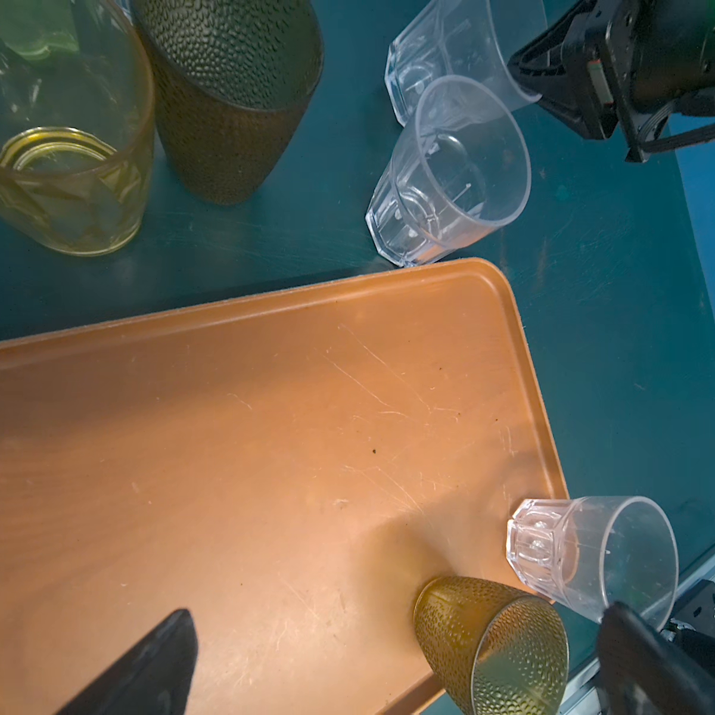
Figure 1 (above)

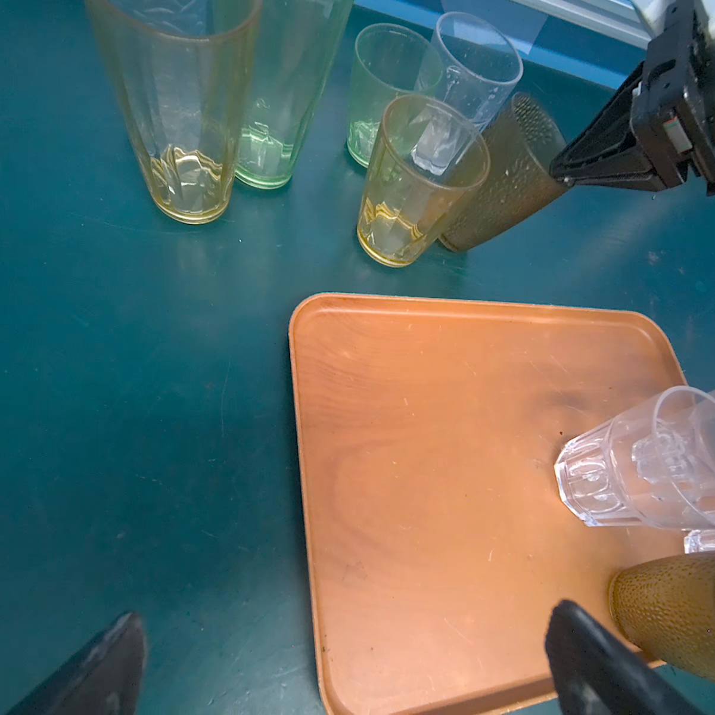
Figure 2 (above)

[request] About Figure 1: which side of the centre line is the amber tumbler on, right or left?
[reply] right
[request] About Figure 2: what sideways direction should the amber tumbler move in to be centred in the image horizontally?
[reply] left
